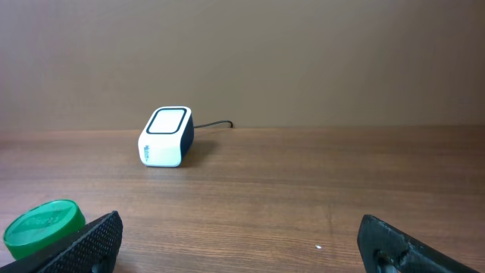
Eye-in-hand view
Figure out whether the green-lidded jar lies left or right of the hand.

left

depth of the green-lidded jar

approx. 0.253 meters

